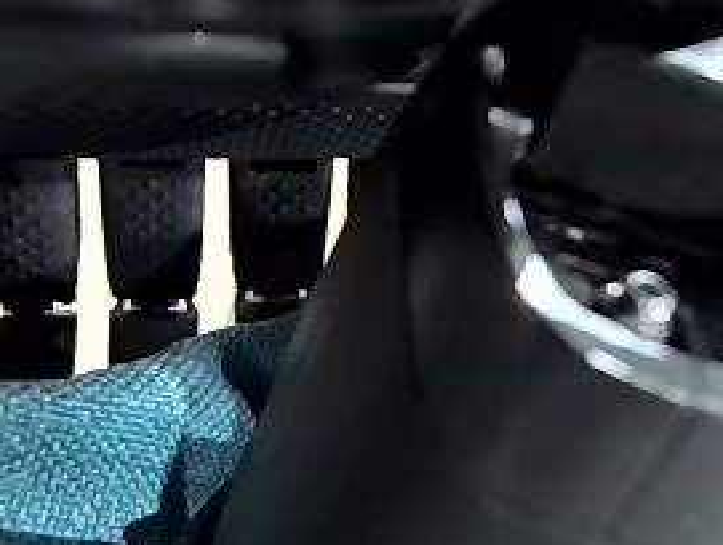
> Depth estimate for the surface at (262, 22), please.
2.5 inches
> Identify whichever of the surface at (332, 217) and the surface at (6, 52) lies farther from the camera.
the surface at (332, 217)
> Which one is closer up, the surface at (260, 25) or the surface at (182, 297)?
the surface at (260, 25)
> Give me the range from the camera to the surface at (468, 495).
2.5 inches
